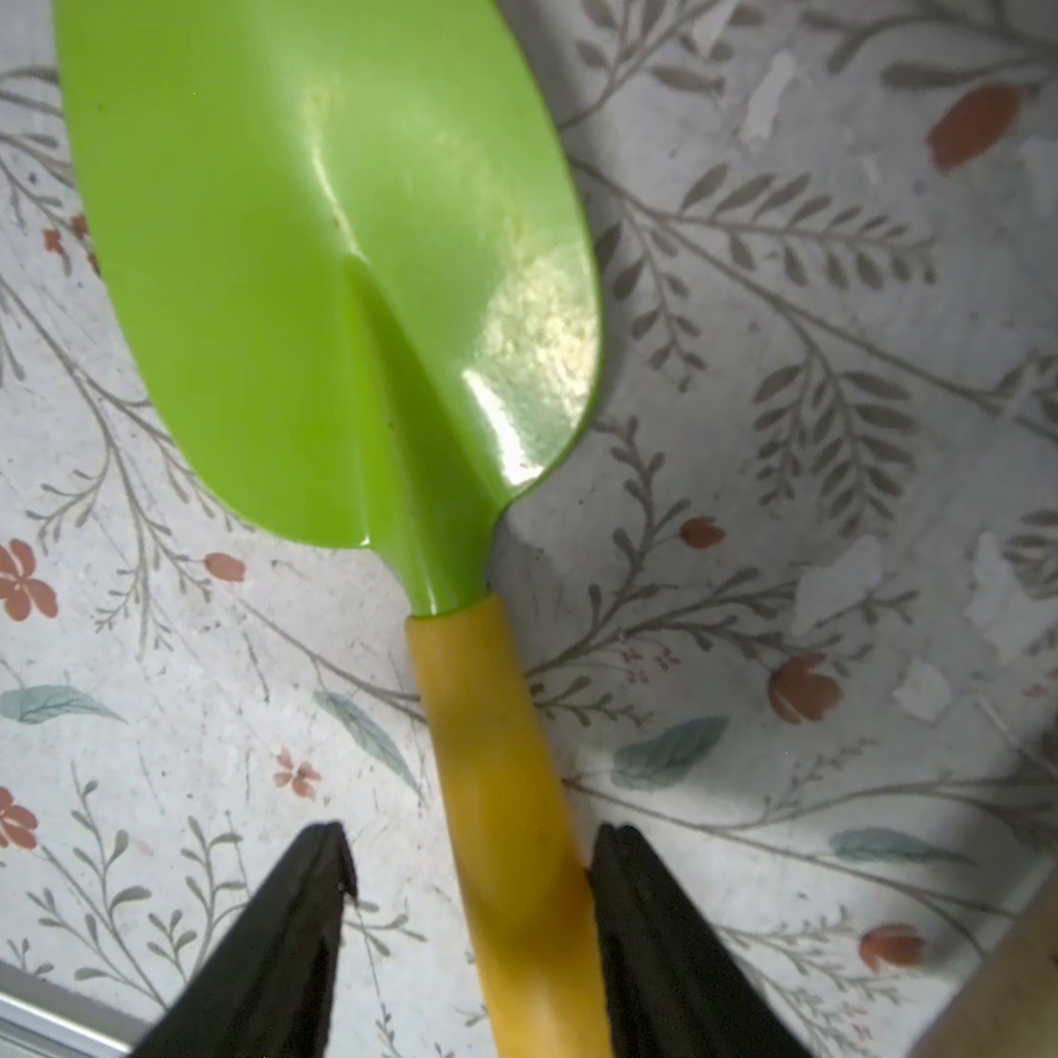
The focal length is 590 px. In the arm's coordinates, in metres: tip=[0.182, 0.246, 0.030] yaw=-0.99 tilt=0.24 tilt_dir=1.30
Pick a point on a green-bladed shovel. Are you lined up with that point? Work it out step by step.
Green-bladed shovel: at (332, 274)
Where the gripper would land: (478, 853)
Offset right in the image: about -0.027 m
Offset up in the image: about 0.083 m
Image right, in the arm's axes = (cos(yaw), sin(yaw)) = (cos(-0.99), sin(-0.99)) = (0.549, -0.836)
Image up, in the arm's axes = (-sin(yaw), cos(yaw)) = (0.836, 0.549)
Move = offset right * image right + offset up * image up = -0.027 * (0.549, -0.836) + 0.083 * (0.836, 0.549) = (0.055, 0.068) m
Target = tip + move = (0.182, 0.246) + (0.055, 0.068) = (0.237, 0.314) m
Distance to move = sqrt(0.055^2 + 0.068^2) = 0.087 m
Lined up (within 0.02 m)? 0.087 >= 0.02, so no
